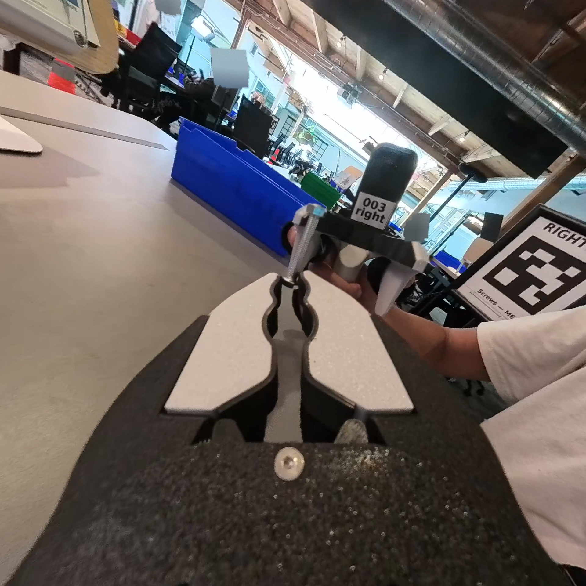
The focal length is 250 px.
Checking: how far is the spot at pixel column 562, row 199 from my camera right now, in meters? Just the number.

4.02

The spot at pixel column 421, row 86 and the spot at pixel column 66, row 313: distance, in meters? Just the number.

4.71

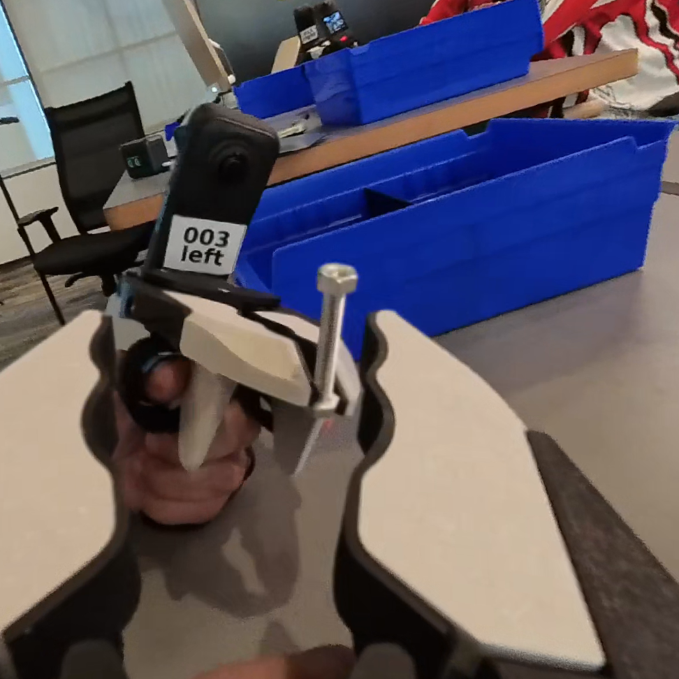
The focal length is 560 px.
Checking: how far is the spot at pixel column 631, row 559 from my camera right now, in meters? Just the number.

0.08

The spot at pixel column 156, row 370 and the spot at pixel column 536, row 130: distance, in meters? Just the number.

0.45

